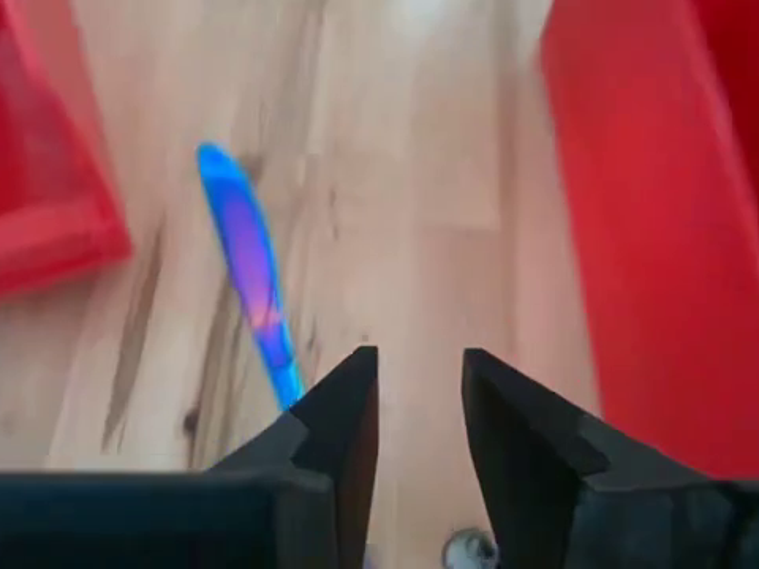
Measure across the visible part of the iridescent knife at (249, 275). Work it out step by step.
Actual span ~ 1.9 cm
Edges: (231, 281), (275, 268)
Apparent span = sqrt((275 - 231)**2 + (281 - 268)**2) = 46 px
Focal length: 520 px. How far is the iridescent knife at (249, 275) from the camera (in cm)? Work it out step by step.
Distance from the camera = focal length * actual span / apparent span = 520 * 1.9 / 46 = 21.5 cm
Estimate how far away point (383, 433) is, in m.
0.201
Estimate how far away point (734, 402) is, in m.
0.139
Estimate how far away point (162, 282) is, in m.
0.216
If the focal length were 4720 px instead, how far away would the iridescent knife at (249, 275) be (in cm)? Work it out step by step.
Distance from the camera = focal length * actual span / apparent span = 4720 * 1.9 / 46 = 195.0 cm
